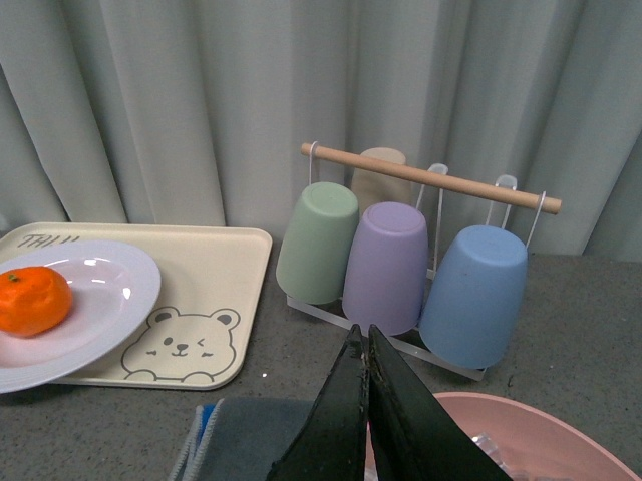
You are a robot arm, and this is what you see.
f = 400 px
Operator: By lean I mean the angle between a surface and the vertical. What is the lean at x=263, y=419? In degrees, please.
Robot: 77 deg
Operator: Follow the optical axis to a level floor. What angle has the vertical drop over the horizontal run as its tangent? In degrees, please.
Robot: 33 deg
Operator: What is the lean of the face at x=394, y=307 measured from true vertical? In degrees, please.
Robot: 1 deg
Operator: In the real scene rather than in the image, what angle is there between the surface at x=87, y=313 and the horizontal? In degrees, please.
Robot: 8 deg
